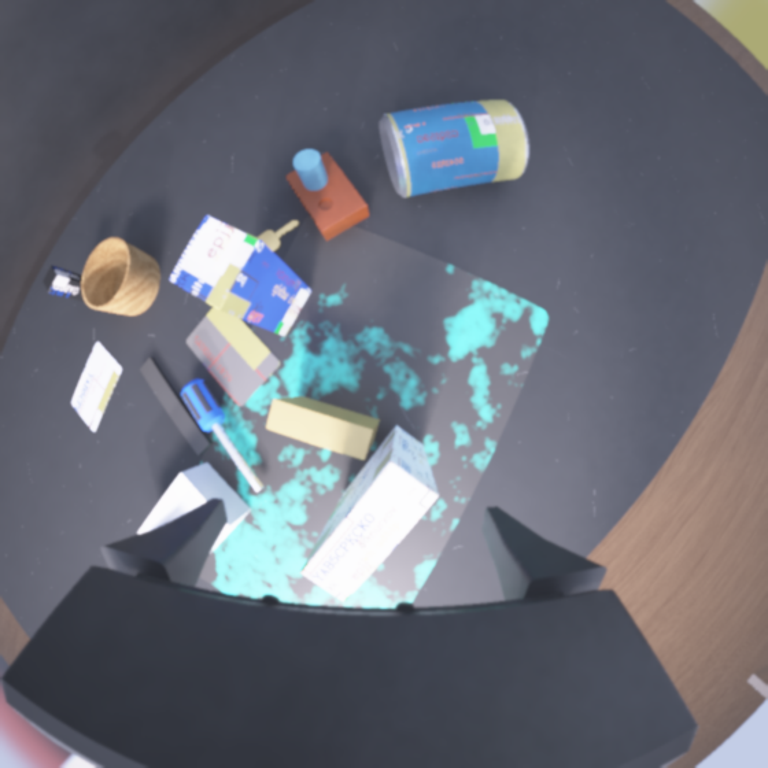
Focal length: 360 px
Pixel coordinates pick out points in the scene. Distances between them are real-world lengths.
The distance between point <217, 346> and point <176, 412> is 3 in.
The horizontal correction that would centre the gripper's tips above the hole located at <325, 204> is 8 in.
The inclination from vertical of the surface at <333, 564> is 90°.
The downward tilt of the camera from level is 87°.
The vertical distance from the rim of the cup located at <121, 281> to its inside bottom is 2 in.
